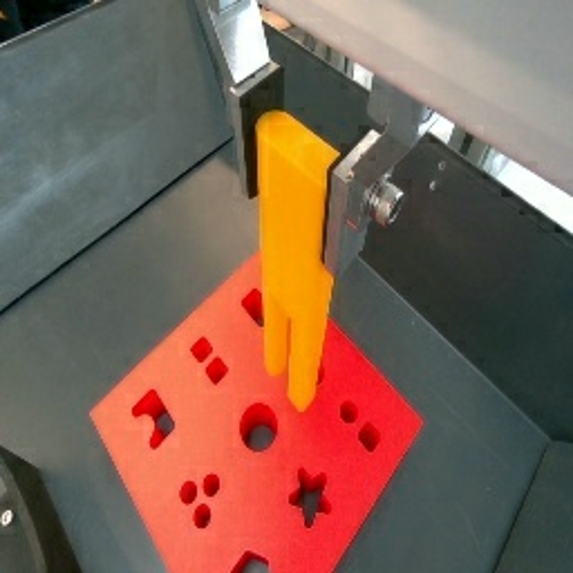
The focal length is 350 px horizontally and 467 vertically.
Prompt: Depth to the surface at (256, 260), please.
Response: about 0.420 m

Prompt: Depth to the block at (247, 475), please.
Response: about 0.313 m

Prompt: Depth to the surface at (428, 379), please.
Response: about 0.410 m

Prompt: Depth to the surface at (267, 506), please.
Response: about 0.302 m

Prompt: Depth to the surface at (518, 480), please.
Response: about 0.362 m

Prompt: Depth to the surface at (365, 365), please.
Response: about 0.363 m

